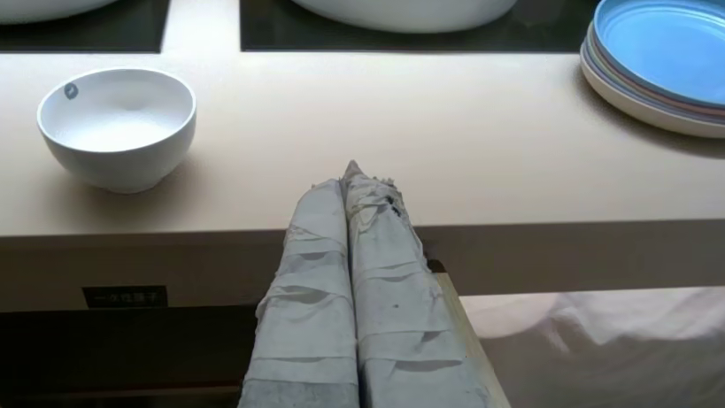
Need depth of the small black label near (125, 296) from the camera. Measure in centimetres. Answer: It's roughly 39.0 cm from the lens.
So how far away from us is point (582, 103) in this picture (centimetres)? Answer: Maybe 56.3 cm.
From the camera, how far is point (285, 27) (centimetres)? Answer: Around 60.3 cm.
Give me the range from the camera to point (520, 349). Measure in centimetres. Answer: Approximately 69.0 cm.
